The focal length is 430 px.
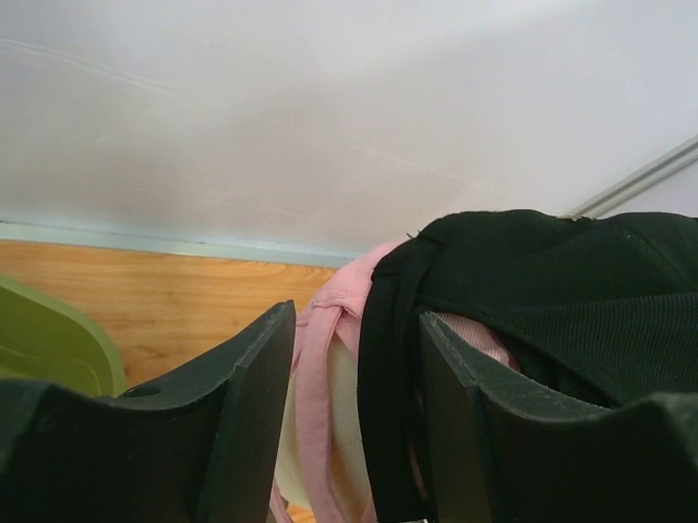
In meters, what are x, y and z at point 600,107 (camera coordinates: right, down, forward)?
(0.318, -0.206, 0.548)

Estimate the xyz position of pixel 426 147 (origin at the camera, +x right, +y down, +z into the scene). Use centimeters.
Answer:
(9.1, -15.0, 54.3)

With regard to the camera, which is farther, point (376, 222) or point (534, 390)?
point (376, 222)

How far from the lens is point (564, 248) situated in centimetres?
14.5

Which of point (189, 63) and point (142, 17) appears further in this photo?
point (189, 63)

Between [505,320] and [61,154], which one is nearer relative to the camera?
[505,320]

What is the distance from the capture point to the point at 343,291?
160mm

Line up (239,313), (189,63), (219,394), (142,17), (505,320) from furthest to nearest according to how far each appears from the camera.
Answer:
(239,313) → (189,63) → (142,17) → (505,320) → (219,394)

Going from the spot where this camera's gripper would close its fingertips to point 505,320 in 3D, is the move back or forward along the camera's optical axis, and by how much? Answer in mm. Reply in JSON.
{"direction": "back", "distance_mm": 19}

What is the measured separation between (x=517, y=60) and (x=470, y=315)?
1.350 ft

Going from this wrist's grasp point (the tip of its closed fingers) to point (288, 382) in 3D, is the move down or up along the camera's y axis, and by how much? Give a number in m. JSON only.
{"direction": "down", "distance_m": 0.021}

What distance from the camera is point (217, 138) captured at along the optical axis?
0.45 m

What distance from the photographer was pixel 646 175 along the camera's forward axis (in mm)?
717

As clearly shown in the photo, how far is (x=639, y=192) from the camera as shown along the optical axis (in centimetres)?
73.6

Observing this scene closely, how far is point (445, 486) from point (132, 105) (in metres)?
0.42

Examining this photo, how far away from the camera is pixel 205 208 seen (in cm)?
55.0

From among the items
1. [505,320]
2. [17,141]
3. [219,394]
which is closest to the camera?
[219,394]

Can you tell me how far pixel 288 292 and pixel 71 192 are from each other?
11.99 inches

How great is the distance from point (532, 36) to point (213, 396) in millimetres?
476

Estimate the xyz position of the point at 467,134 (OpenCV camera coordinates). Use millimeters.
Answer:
(141, -166, 537)

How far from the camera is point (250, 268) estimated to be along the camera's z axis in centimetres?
62.8

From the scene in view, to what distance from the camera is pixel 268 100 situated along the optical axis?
16.53 inches

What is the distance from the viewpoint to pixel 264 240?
65.5cm

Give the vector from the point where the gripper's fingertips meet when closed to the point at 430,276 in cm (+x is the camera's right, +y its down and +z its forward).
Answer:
(2.6, -1.5, -0.2)

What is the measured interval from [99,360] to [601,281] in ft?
1.12

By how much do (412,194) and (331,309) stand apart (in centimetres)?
49.9

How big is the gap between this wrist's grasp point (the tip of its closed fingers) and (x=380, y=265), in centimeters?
2.4
